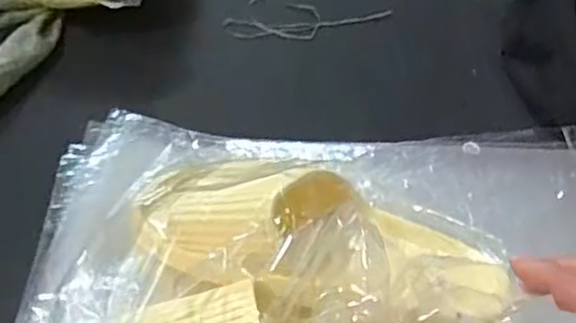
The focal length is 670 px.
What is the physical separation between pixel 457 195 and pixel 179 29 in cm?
37.3

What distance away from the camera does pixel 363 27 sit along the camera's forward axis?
0.683 meters

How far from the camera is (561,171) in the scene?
46.1 centimetres

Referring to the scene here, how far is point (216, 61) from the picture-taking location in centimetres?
70.2

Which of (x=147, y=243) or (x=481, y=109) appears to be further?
(x=481, y=109)

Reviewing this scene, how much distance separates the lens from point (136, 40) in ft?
2.281

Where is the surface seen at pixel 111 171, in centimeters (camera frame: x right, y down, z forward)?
(-12.2, 0.7, 47.2)

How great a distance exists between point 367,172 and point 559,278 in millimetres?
202

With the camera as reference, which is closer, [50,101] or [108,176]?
[108,176]

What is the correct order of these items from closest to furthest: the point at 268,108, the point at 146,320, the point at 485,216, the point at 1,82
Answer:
the point at 146,320 → the point at 485,216 → the point at 1,82 → the point at 268,108

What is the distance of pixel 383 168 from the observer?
0.478m

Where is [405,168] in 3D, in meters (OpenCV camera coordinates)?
(0.084, 0.005, 0.477)

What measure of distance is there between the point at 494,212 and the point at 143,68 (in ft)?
1.293

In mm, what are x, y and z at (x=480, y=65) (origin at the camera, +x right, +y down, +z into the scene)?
(184, -91, 634)

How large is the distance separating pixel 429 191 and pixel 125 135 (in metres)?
0.224

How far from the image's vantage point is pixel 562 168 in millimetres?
463

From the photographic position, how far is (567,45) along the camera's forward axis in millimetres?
611

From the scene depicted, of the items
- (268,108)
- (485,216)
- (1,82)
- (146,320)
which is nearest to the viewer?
(146,320)

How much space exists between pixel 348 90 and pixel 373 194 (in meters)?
0.237

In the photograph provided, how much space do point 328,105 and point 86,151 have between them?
279 mm

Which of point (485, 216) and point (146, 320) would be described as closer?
point (146, 320)

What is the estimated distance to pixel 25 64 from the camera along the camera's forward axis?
0.597m

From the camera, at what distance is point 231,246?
0.362 metres
